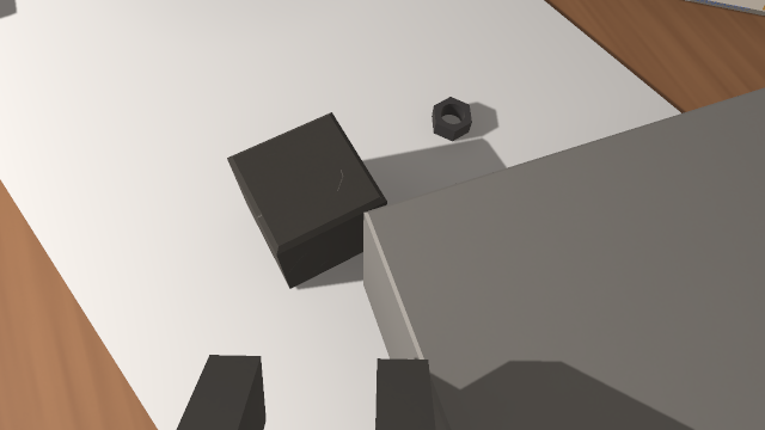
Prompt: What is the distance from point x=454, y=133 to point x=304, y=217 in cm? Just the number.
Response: 7

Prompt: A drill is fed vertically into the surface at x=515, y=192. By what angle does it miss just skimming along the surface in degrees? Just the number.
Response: 90

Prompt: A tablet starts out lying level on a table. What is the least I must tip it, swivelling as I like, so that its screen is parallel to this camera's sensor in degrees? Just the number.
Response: 25

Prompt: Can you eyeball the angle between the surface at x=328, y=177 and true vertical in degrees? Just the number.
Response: 90

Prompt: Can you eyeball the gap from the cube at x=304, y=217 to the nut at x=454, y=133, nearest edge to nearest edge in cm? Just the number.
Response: 4

